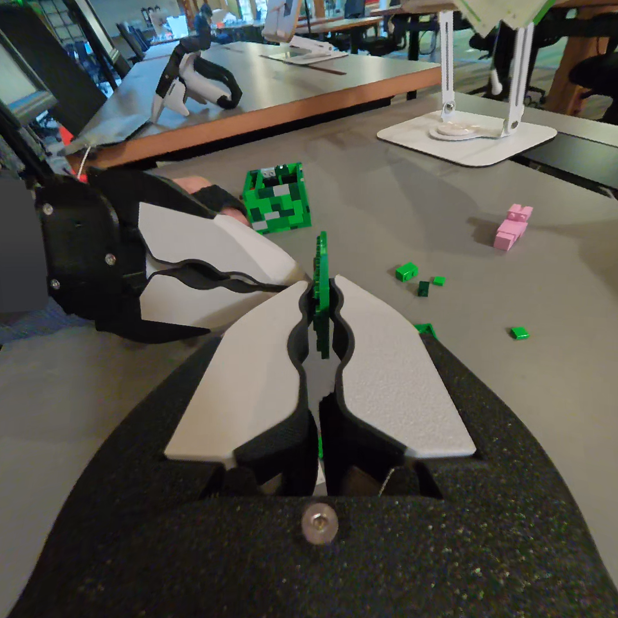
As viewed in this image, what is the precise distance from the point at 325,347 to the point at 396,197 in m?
0.298

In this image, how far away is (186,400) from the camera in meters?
0.077

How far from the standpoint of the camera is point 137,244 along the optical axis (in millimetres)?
177

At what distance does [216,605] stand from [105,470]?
0.035m

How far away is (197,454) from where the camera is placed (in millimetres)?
65

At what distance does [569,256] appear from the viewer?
25.0cm

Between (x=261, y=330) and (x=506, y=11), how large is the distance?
38.7 centimetres

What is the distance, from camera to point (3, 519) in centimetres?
18.3

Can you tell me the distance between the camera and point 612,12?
1.359 m

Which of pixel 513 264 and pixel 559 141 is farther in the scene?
pixel 559 141

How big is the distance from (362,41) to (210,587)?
4.639m

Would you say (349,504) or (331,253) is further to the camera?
(331,253)

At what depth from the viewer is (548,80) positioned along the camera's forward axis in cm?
256.4

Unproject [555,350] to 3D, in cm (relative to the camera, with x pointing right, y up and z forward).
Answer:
(15.8, -2.7, 19.3)

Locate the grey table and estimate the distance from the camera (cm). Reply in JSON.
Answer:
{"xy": [559, 398], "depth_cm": 17.2}

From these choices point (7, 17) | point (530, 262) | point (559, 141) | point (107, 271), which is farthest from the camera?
point (7, 17)

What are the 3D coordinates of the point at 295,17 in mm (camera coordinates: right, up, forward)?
(-32, 767, 822)

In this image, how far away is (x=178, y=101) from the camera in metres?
0.602
